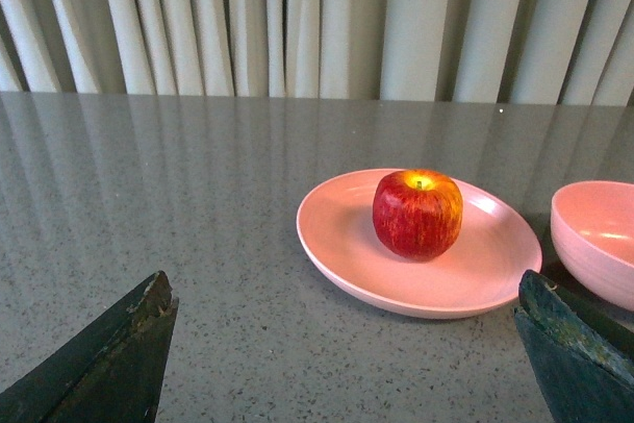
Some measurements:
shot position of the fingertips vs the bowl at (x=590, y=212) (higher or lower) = Lower.
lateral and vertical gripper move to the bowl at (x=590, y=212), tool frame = 24 cm right / 13 cm down.
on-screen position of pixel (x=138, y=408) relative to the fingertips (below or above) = Below.
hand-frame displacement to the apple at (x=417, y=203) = 8 cm right / 9 cm down / 18 cm forward.
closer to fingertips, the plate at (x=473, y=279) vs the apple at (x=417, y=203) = The apple.
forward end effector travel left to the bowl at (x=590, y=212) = 22 cm.
